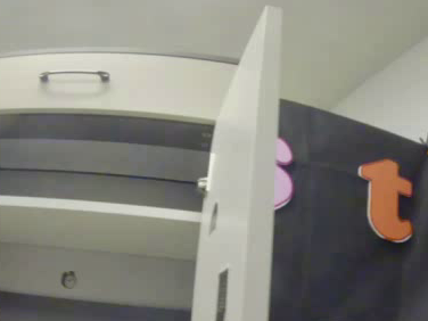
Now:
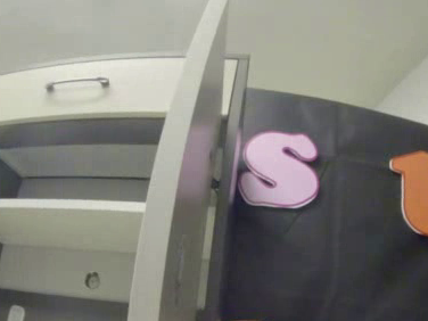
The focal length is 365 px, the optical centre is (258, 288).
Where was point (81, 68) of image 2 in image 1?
[73, 59]
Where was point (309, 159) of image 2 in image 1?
[284, 163]
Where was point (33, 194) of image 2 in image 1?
[12, 189]
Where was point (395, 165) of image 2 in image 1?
[363, 172]
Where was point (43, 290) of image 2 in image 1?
[16, 289]
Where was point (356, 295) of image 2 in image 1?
[324, 295]
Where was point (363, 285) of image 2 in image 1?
[330, 286]
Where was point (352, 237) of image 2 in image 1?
[321, 240]
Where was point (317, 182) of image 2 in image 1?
[291, 186]
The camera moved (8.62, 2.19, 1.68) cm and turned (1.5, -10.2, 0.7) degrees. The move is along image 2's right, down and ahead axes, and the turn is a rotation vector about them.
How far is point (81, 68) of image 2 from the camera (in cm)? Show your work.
Match in image 1: (73, 59)
Lens distortion: too large to triangulate
Estimated depth ≈ 46.2 cm
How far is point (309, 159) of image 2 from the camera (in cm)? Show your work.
Match in image 1: (284, 163)
Lens distortion: too large to triangulate
Estimated depth ≈ 83.0 cm
